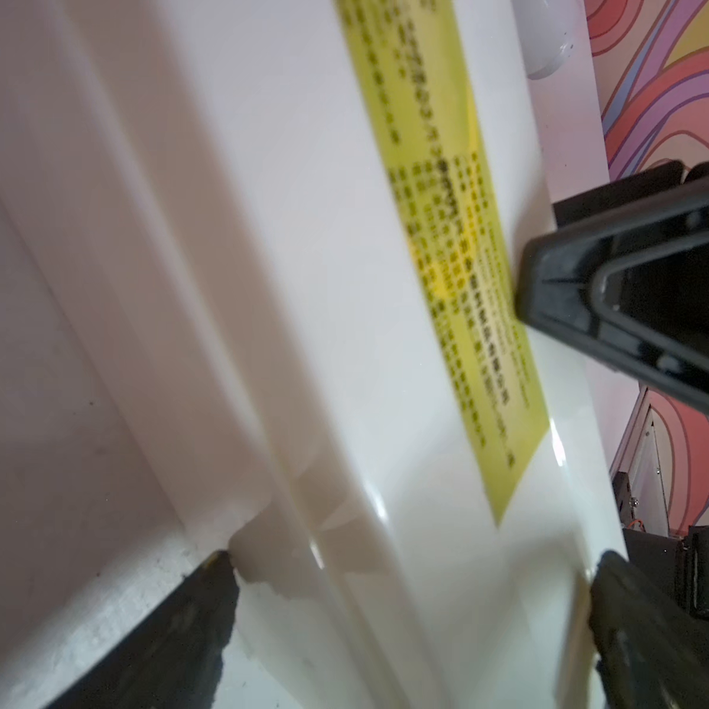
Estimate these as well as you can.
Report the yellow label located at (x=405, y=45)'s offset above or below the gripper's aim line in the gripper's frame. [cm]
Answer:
9.9 up
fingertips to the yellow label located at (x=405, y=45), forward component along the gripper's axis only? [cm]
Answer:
0.8
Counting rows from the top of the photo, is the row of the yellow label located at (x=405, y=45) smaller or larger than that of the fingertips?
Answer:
smaller
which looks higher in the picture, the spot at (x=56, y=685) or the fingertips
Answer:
the fingertips
